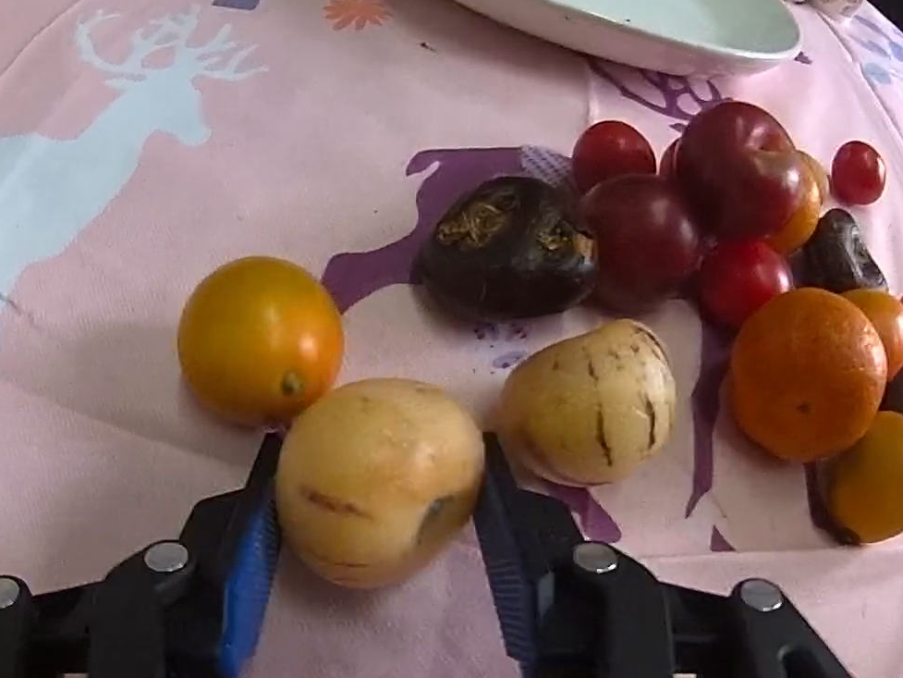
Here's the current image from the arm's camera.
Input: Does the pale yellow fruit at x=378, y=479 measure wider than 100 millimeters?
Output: No
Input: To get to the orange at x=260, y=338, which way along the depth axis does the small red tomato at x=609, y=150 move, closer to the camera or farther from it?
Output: closer
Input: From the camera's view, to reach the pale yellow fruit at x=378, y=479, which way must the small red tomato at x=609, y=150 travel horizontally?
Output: left
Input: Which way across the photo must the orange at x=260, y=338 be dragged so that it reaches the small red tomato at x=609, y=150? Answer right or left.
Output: right
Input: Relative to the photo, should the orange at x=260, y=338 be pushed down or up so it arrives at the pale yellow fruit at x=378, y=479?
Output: down
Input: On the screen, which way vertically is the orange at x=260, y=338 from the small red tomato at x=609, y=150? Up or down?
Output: down
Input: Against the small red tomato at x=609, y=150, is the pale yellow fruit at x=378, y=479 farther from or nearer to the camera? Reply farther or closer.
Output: closer
